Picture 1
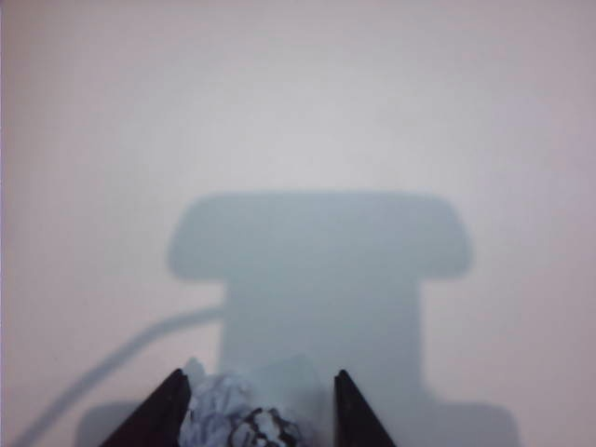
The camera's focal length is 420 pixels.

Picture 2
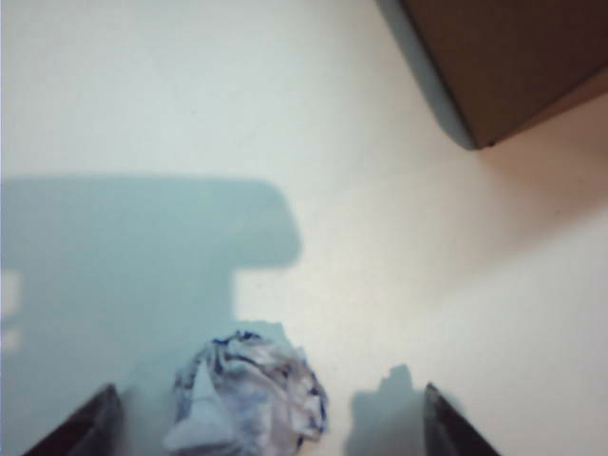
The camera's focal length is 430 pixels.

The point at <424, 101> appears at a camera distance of 12.7 cm.
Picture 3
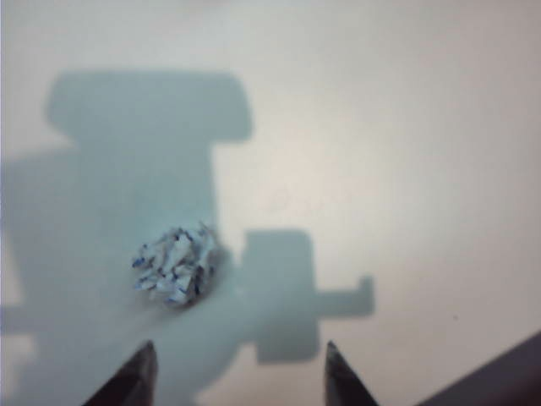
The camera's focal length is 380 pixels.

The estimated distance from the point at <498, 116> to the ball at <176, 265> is 16.1 cm.
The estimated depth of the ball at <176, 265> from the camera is 15.6 cm.
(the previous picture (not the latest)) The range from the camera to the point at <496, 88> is 10.4 cm.
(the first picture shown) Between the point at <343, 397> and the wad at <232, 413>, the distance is 2.7 cm.
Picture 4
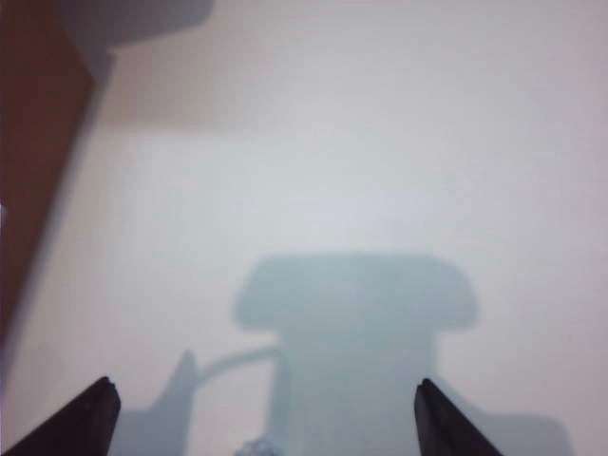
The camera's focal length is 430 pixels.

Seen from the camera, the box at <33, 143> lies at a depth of 15.8 cm.
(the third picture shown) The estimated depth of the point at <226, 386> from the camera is 18.7 cm.
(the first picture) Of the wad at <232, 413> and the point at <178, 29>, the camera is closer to the wad at <232, 413>.
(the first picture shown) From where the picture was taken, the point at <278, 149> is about 12.9 cm away.
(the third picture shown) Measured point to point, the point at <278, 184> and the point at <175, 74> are 6.6 cm apart.
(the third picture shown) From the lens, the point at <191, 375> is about 18.5 cm away.
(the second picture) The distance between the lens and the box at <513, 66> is 9.6 cm.
